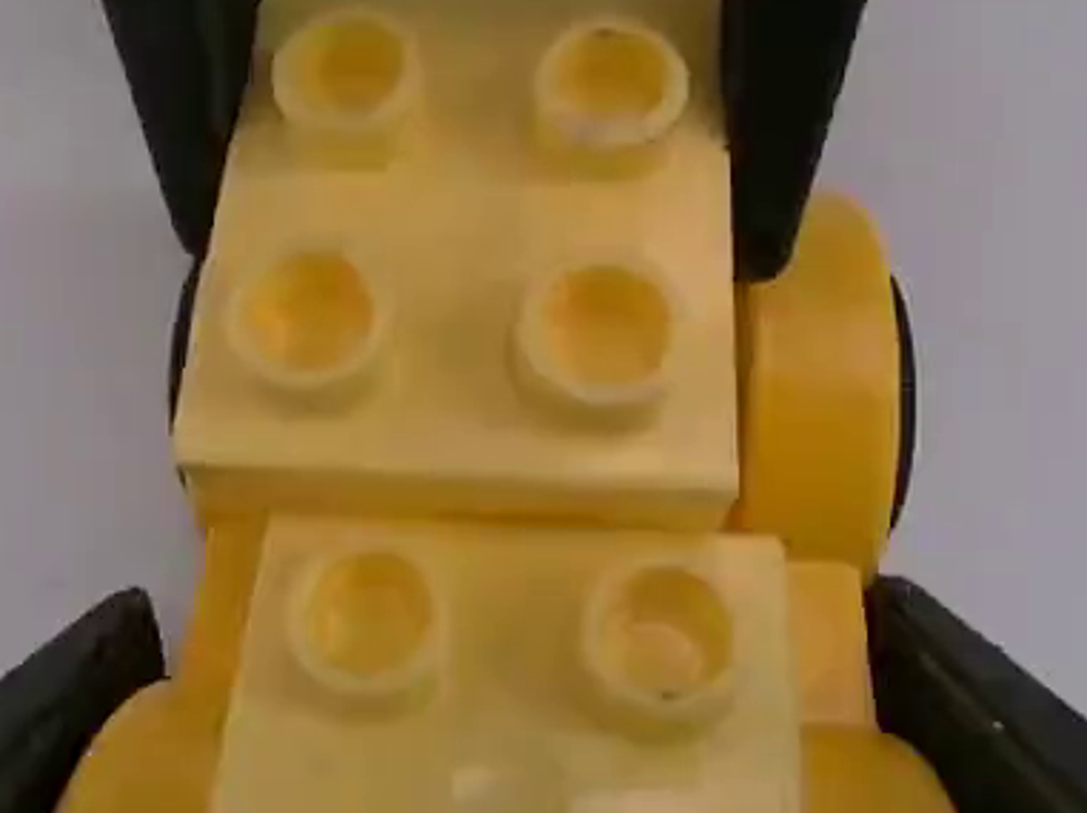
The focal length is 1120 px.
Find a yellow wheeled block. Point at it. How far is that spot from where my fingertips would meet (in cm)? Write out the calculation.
Where the fingertips would meet: pixel (509, 646), depth ≈ 9.5 cm
Yellow wheeled block: pixel (463, 309), depth ≈ 6.7 cm
Ahead = object depth - fingertip depth = 6.7 - 9.5 = -2.8 cm
Right of the fingertips ≈ -0.3 cm
Down from the fingertips ≈ -3.0 cm
Total distance = √(ahead² + right² + down²) = √((-2.8)² + (-0.3)² + (-3.0)²) = 4.1 cm
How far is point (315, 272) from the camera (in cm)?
6.7
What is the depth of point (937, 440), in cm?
11.6
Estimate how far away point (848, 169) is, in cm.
13.7
